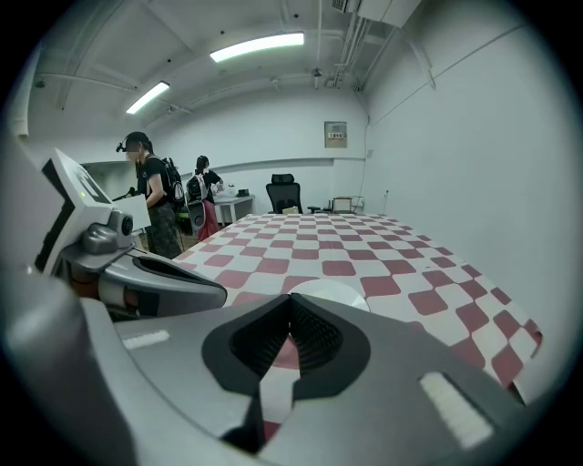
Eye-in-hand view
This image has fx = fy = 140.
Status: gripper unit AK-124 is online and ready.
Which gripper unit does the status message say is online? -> The unit that is online is AK-124.
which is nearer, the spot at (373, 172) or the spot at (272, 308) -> spot at (272, 308)
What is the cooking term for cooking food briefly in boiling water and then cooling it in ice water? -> Blanching
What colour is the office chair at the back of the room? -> The office chair is black.
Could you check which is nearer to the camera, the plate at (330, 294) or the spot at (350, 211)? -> plate at (330, 294)
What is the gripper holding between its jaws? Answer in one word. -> Nothing
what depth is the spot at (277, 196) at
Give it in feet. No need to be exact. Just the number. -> 6
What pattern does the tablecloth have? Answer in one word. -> Checkered
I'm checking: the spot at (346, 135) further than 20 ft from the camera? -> No.
